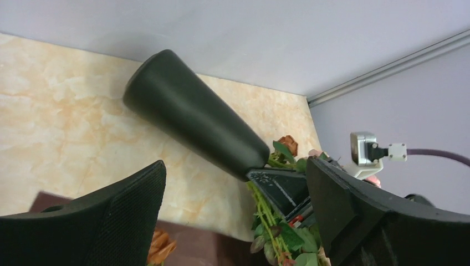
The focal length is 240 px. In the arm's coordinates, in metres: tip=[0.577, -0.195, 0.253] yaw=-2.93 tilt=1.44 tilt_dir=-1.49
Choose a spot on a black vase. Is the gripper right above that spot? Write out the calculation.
Black vase: at (168, 96)
Spot straight below the gripper: (110, 214)
Offset right in the image ≈ 0.006 m
Offset up in the image ≈ 0.131 m
Image right, in the arm's axes = (cos(yaw), sin(yaw)) = (cos(-2.93), sin(-2.93)) = (-0.978, -0.210)
Image up, in the arm's axes = (-sin(yaw), cos(yaw)) = (0.210, -0.978)
Move = offset right × image right + offset up × image up = 0.006 × (-0.978, -0.210) + 0.131 × (0.210, -0.978) = (0.022, -0.129) m
Goal = tip + move = (0.577, -0.195) + (0.022, -0.129) = (0.599, -0.324) m
Distance to move = √(0.022² + (-0.129)²) = 0.131 m
Lined up (within 0.02 m)? 0.131 ≥ 0.02, so no
